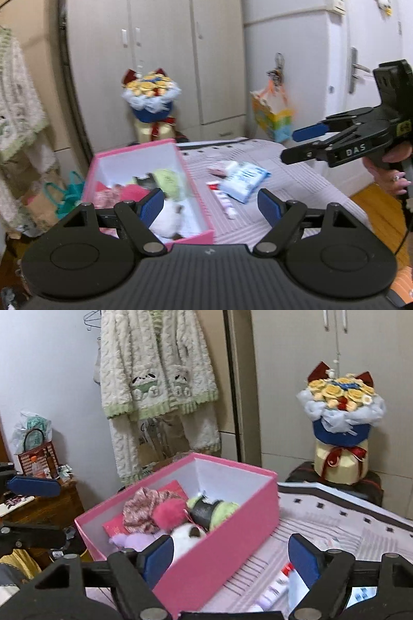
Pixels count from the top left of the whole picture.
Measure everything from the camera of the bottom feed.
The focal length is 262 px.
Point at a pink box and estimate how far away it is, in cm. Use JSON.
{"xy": [233, 528], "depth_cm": 35.9}
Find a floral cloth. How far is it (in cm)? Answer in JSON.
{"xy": [144, 506], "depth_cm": 42.4}
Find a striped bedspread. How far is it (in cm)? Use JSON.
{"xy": [373, 536], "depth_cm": 43.6}
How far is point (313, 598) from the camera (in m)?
0.064
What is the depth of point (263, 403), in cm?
109.7
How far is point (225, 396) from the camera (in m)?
1.321
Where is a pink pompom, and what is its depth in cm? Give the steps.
Position in the image: (168, 513)
Edge pixels: (155, 523), (186, 504)
Size in pixels = sqrt((186 - 155)^2 + (523 - 504)^2) = 36 px
Real size ≈ 5.8 cm
Distance from the camera = focal length * real size / size in pixels = 262 * 5.8 / 36 = 42.2 cm
